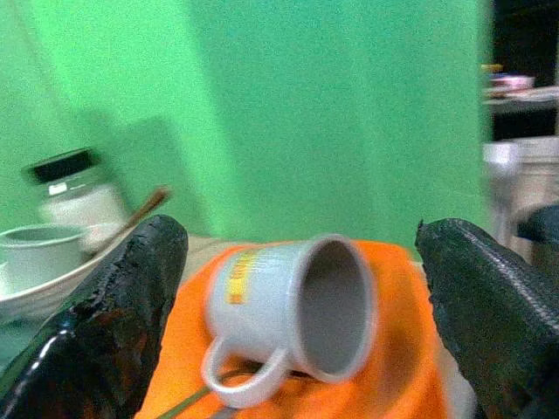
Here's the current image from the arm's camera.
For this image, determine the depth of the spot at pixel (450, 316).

The camera is 8.3 centimetres from the spot at pixel (450, 316).

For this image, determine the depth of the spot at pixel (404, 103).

The camera is 25.2 centimetres from the spot at pixel (404, 103).

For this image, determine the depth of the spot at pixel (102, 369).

The camera is 6.1 centimetres from the spot at pixel (102, 369).

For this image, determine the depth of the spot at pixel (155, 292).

The camera is 7.8 centimetres from the spot at pixel (155, 292).

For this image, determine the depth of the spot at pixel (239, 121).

The camera is 36.0 centimetres from the spot at pixel (239, 121).

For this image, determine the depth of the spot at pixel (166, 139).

The camera is 45.0 centimetres from the spot at pixel (166, 139).

